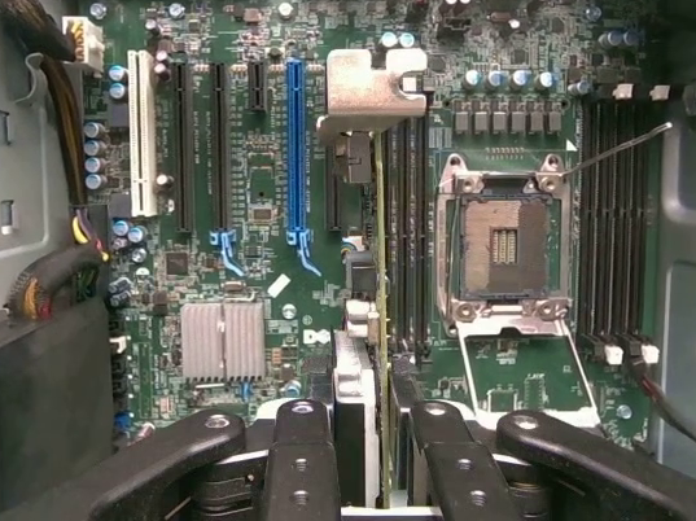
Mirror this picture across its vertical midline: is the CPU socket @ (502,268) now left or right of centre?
left
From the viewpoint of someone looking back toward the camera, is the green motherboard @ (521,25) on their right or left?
left
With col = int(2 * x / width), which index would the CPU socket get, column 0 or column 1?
column 1
